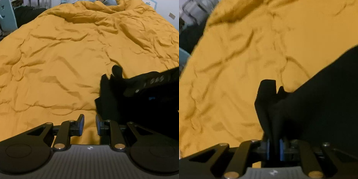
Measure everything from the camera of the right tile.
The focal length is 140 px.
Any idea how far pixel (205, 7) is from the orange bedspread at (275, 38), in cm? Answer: 154.0cm
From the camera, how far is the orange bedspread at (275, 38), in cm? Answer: 38.9cm
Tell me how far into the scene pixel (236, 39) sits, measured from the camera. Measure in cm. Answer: 49.4cm
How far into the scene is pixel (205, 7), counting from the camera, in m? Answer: 1.400m
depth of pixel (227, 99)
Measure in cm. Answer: 35.5cm
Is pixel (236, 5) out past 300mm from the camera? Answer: Yes
